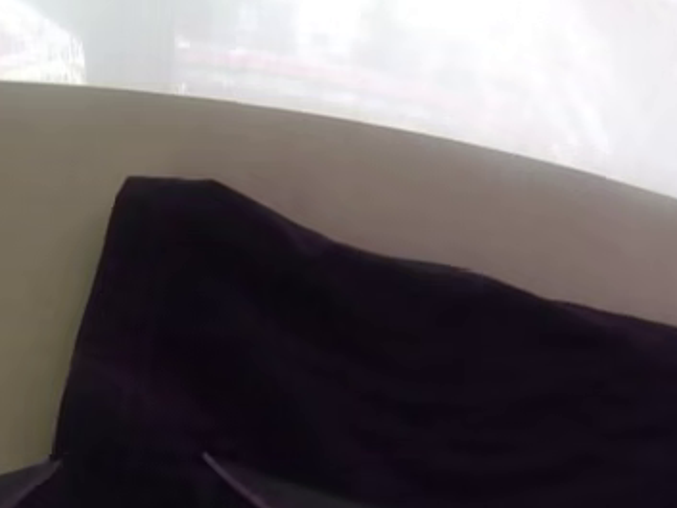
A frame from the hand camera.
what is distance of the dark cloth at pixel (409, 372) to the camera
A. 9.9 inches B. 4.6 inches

A. 9.9 inches

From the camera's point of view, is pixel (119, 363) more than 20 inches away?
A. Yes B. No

B. No

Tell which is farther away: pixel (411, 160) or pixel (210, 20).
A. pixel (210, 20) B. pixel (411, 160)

A. pixel (210, 20)

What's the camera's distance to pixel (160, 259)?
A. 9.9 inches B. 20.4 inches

A. 9.9 inches

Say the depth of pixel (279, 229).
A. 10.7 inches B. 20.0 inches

A. 10.7 inches

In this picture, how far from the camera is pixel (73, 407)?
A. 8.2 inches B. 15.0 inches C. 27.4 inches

A. 8.2 inches

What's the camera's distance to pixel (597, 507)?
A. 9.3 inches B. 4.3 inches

A. 9.3 inches

